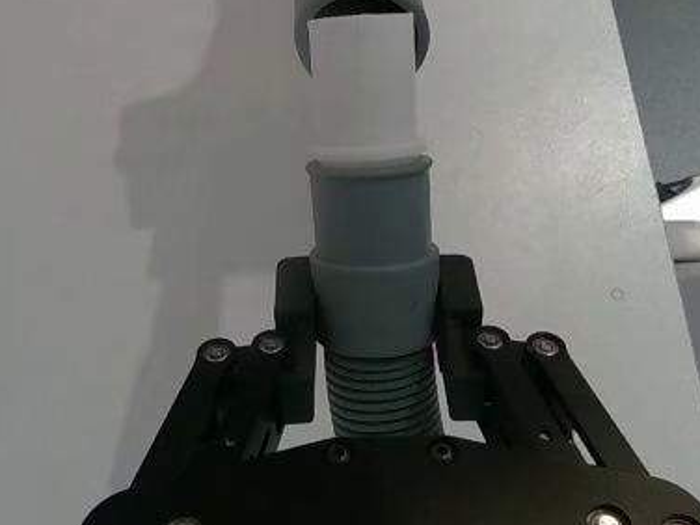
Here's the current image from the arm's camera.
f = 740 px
### I want the depth gap: how far behind the spot at (291, 486) is the spot at (149, 73), in cm? Roughly is fine. Digits only.
19

### Compare the depth of the spot at (617, 192) and the spot at (349, 92); which is closer to the camera?
spot at (349, 92)

### Please report the distance between the lens and the spot at (94, 462). (Unit: cm) Roughly is fine. Digits only.
24

### Which of the spot at (183, 51) or the spot at (665, 4) is the shorter distance from the camera?
spot at (183, 51)

### Give an estimate of the distance between the spot at (183, 51) and the spot at (291, 486). (Unit: cm) Roughly is fine. Digits only.
24

### The spot at (94, 462) and the spot at (149, 73): distance, in cm? Roughly is fine. Digits only.
16

